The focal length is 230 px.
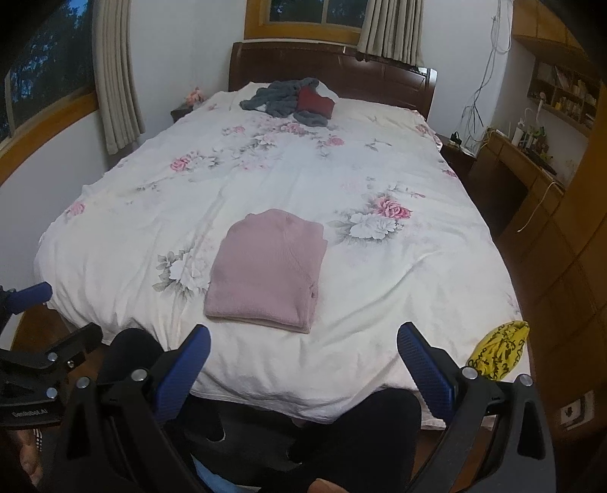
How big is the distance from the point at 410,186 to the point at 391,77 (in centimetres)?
139.2

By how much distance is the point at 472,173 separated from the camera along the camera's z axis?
5.879 ft

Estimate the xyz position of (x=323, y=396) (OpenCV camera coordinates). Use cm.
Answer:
(3.6, 25.3, 37.0)

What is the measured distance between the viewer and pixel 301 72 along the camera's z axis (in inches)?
58.76

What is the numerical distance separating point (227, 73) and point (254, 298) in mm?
2224

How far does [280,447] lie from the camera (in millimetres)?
611

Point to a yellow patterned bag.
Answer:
[499, 348]

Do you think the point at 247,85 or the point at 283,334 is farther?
the point at 247,85

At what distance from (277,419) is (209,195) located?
0.80m

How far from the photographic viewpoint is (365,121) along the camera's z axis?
1.30m

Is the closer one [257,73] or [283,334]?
[283,334]

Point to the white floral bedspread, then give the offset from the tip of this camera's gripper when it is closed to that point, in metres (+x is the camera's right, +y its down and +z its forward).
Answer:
(379, 288), offset (0.167, 0.031, 0.363)

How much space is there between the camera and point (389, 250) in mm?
570

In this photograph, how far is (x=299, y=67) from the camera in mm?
1462

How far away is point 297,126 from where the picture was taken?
3.736 ft

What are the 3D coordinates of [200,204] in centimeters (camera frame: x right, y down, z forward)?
(-31.5, -16.2, 64.6)

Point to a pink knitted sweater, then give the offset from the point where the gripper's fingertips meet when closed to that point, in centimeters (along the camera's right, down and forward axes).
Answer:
(268, 268), offset (-7.2, -1.6, 33.0)

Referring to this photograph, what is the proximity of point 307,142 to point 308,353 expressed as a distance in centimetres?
95.1

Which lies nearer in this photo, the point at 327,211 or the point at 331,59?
the point at 327,211

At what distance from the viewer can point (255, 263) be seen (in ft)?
1.51
